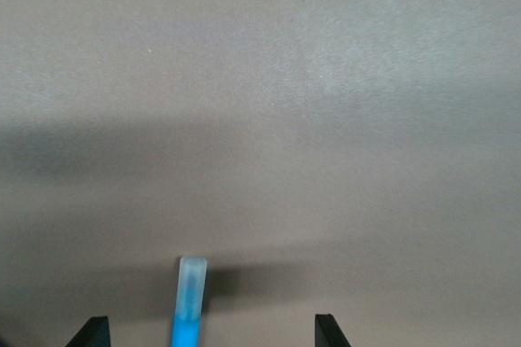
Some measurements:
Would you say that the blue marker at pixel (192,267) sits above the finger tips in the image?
yes
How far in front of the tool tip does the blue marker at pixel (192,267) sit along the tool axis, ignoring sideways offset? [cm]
3.5
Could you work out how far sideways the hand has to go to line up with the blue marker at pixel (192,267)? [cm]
left by 1.3
